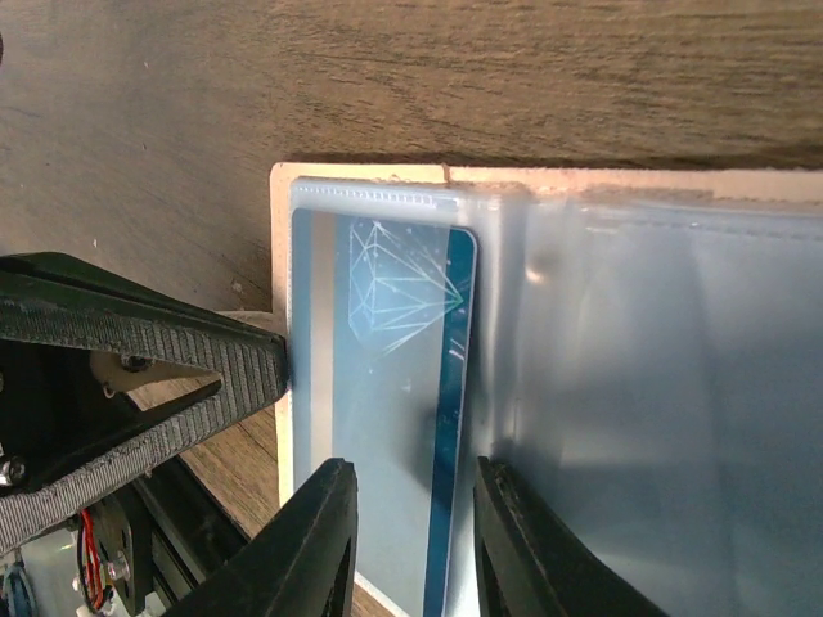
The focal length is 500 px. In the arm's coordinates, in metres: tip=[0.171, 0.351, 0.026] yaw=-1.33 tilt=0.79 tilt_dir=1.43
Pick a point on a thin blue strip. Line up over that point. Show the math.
Thin blue strip: pixel (461, 243)
Going straight down, the gripper lands at: (437, 478)
Error right in the image ≈ 0.005 m
Error up in the image ≈ 0.046 m
Image right, in the arm's axes = (cos(yaw), sin(yaw)) = (cos(-1.33), sin(-1.33)) = (0.238, -0.971)
Image up, in the arm's axes = (-sin(yaw), cos(yaw)) = (0.971, 0.238)
Move = error right · image right + error up · image up = 0.005 · (0.238, -0.971) + 0.046 · (0.971, 0.238) = (0.046, 0.006) m
Goal = tip + move = (0.171, 0.351) + (0.046, 0.006) = (0.217, 0.357) m
Length of the move = √(0.046² + 0.006²) = 0.046 m
Already lined up (within 0.02 m)? 0.046 ≥ 0.02, so no
